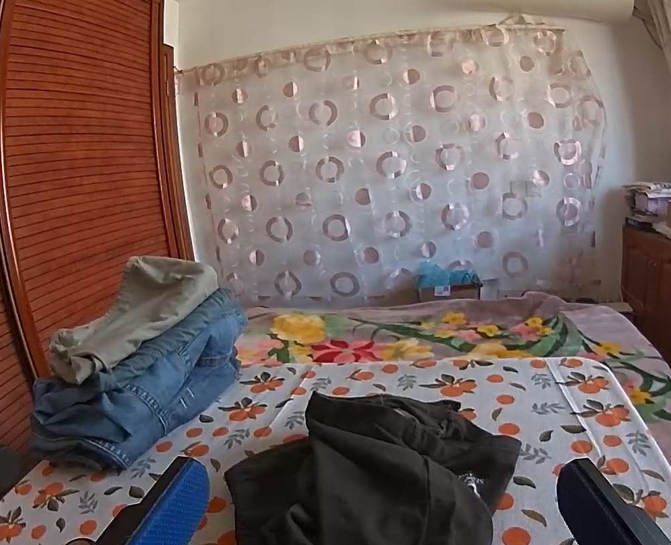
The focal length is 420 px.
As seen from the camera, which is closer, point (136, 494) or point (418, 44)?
point (136, 494)

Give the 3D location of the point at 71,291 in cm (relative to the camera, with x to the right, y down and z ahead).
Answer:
(-69.2, 1.9, 93.7)

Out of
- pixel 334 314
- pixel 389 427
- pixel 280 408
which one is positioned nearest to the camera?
pixel 389 427

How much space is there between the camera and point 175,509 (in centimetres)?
8.7

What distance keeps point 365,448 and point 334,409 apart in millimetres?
61

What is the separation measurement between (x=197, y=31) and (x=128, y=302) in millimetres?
2411

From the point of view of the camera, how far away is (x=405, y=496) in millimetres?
247

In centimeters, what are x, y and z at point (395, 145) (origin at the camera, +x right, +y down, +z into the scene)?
(29.6, -66.2, 208.9)

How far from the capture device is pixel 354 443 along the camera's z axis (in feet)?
0.982

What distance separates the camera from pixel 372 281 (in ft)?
7.365

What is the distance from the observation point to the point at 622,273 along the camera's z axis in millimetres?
1925

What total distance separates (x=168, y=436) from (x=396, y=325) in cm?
104.5

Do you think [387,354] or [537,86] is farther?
[537,86]

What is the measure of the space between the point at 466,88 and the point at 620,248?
3.919 ft

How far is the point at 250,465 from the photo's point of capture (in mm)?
321

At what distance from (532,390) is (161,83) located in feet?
4.919

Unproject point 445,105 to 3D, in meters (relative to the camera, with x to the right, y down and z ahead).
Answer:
(0.537, -0.879, 1.992)

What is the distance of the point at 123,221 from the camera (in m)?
1.161

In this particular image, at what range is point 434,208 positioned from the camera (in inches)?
83.54

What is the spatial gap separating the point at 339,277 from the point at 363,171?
1.925 feet

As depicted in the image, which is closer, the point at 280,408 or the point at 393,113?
the point at 280,408

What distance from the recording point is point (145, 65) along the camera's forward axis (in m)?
1.230

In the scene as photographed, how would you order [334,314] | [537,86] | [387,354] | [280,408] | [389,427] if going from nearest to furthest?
[389,427] → [280,408] → [387,354] → [334,314] → [537,86]
